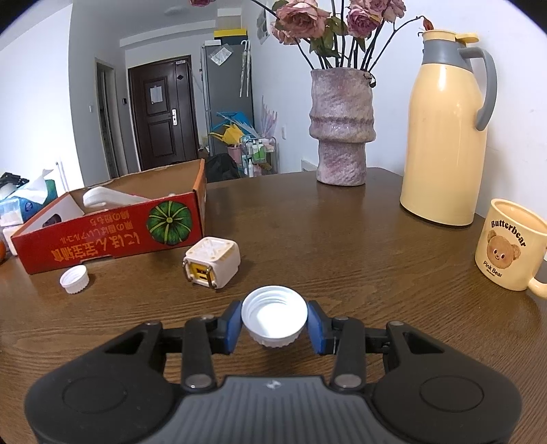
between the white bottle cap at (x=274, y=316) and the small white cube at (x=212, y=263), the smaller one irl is the white bottle cap.
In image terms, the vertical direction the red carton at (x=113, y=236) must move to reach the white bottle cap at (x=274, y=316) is down.
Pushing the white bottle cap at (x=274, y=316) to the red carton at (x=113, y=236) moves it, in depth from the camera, farther
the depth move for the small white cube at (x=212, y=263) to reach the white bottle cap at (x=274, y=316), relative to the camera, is closer
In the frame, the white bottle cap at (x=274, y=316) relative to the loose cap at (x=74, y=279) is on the right.
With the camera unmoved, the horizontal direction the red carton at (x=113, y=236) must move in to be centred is right.
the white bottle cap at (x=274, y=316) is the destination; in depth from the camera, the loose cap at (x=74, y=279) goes closer
